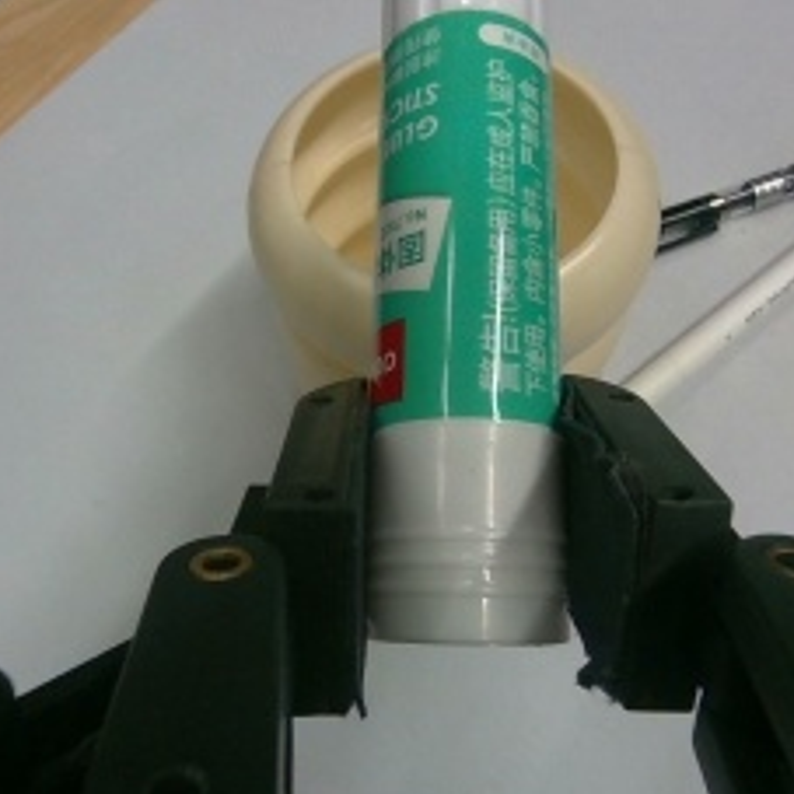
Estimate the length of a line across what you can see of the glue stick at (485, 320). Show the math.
Actual span ~ 2.3 cm
Opposite edges: (379, 320), (557, 320)
Span in the image = 557 - 379 = 178 px
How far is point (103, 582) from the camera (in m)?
0.24
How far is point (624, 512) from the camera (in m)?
0.08
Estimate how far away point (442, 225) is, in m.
0.10
